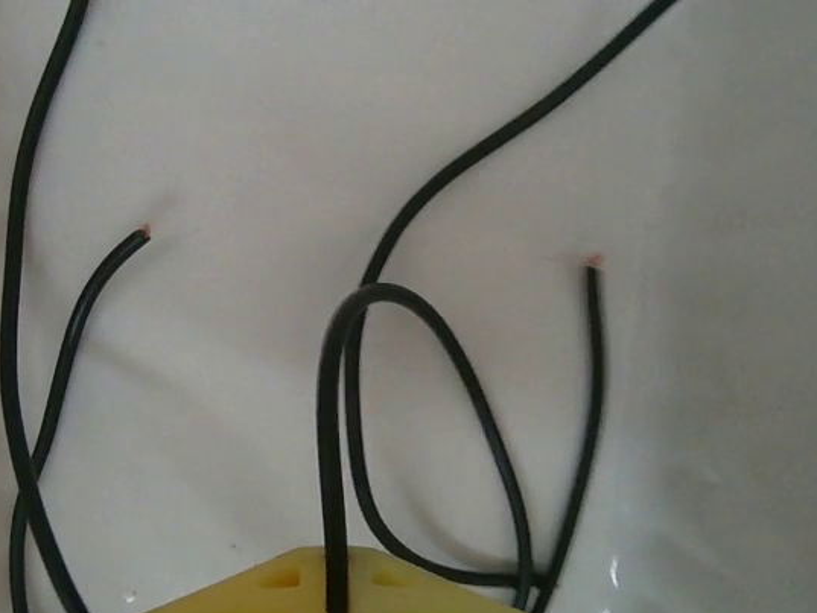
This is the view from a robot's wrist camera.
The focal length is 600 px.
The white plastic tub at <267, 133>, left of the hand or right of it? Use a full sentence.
To line up with the white plastic tub at <267, 133>, the gripper must shift left.
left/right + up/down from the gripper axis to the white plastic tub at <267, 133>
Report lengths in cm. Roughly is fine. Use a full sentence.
The in-plane displacement from the gripper axis to the white plastic tub at <267, 133> amounts to 1 centimetre left and 6 centimetres up.
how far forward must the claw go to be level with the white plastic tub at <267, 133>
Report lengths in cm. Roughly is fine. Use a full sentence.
Along the tool axis, the white plastic tub at <267, 133> sits beyond the tool tip by 6 centimetres.
